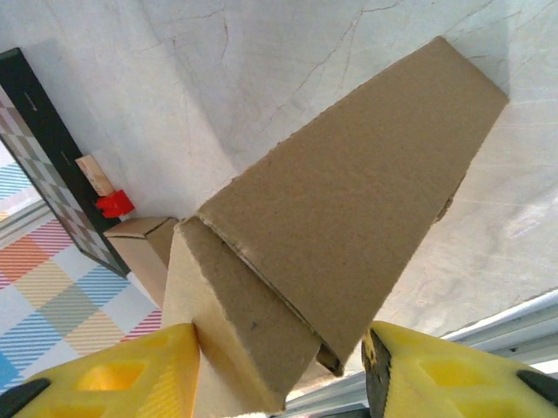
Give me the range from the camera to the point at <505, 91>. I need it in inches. Roughly 5.5 inches.
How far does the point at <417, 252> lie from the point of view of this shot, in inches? The camera is 8.6 inches from the point at <417, 252>.
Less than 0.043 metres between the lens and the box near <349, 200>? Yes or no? No.
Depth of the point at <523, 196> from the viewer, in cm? 15.9 centimetres, roughly.
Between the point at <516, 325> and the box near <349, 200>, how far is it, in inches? About 7.3 inches.
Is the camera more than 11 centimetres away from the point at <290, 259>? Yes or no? No.
